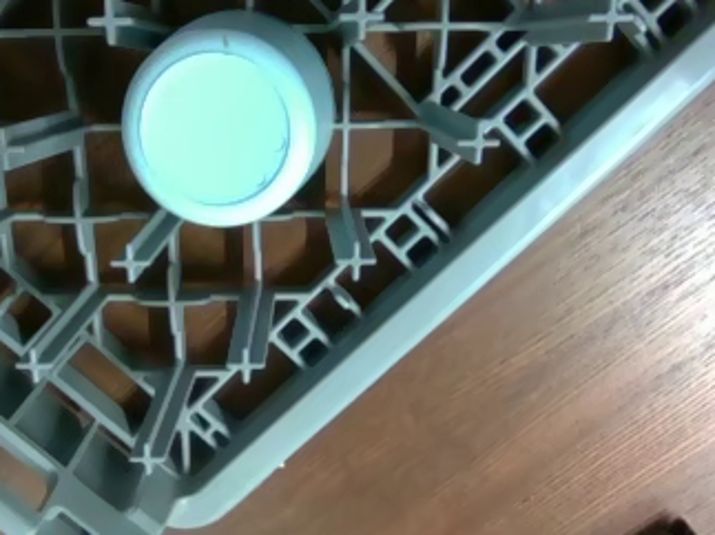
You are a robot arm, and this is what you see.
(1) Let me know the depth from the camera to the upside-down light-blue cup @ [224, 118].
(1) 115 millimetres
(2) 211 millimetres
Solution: 2
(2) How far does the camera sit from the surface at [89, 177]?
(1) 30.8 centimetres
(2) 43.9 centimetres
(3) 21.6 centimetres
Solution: 1
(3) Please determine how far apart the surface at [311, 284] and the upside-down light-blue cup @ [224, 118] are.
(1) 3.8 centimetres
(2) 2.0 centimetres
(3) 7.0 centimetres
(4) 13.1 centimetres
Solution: 4
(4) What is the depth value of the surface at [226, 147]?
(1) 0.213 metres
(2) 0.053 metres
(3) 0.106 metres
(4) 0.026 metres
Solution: 1
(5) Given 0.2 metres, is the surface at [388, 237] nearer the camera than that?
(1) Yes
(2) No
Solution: 2
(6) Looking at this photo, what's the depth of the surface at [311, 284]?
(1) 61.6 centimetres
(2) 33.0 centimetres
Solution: 2
